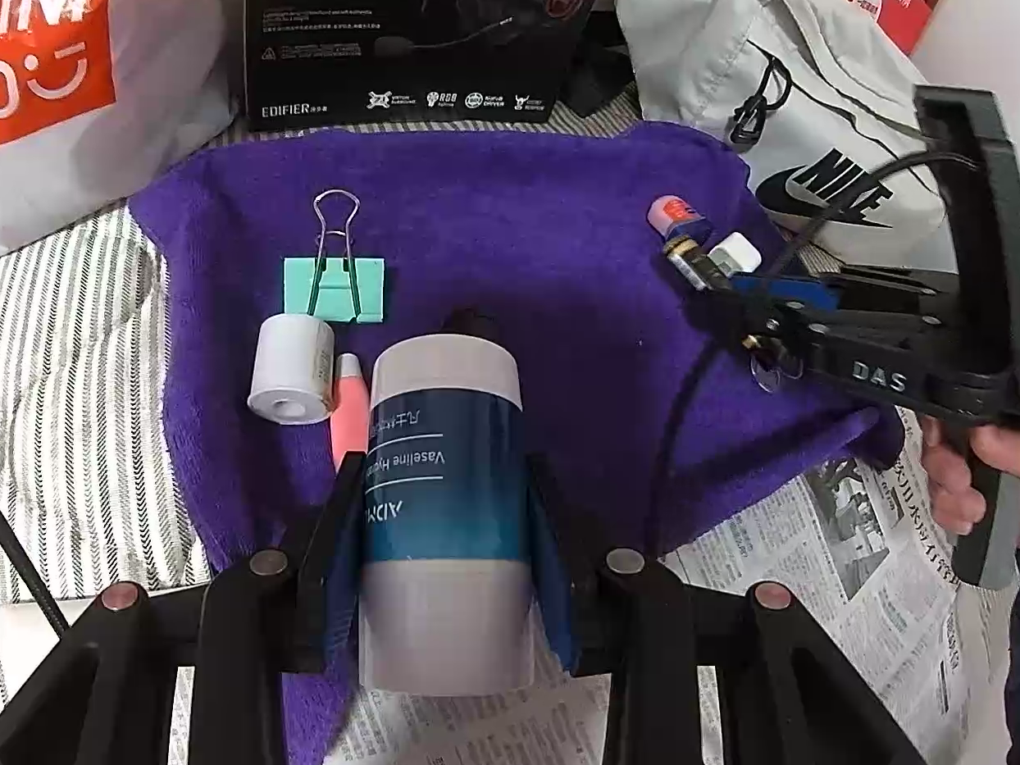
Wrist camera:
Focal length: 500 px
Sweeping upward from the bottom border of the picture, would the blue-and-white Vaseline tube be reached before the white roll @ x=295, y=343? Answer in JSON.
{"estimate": "yes"}
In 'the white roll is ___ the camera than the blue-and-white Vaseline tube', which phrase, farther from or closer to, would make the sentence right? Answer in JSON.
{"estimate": "farther from"}
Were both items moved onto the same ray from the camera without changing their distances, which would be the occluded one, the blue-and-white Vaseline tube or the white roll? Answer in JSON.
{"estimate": "the white roll"}
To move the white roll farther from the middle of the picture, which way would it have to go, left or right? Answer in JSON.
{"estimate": "left"}
